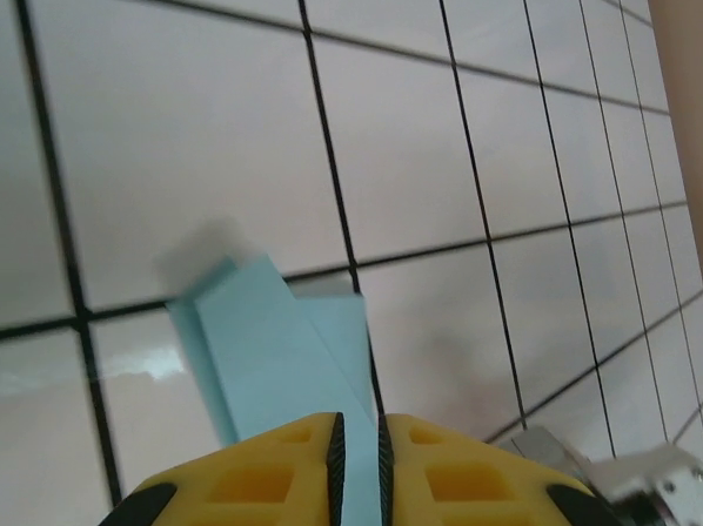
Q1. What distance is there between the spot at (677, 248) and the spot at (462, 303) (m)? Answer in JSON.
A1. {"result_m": 0.365}

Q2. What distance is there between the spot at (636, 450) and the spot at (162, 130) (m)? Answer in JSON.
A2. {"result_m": 0.387}

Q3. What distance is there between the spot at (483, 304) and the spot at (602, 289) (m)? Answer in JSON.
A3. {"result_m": 0.151}

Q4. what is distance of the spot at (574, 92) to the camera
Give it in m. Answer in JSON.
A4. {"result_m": 0.356}

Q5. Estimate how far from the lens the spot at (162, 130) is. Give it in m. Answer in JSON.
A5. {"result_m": 0.150}

